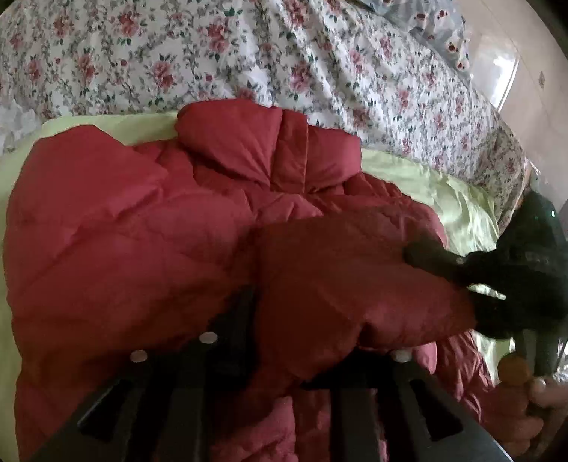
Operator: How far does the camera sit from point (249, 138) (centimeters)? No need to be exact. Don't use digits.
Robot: Twenty-six centimetres
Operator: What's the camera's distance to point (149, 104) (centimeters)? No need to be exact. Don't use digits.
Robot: Twenty-nine centimetres
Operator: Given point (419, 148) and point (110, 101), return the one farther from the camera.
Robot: Point (419, 148)
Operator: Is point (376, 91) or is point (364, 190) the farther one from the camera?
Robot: Point (376, 91)
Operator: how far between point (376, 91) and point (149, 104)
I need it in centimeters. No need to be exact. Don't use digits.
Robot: Forty-one centimetres
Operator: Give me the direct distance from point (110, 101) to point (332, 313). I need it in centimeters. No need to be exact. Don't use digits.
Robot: Forty-four centimetres
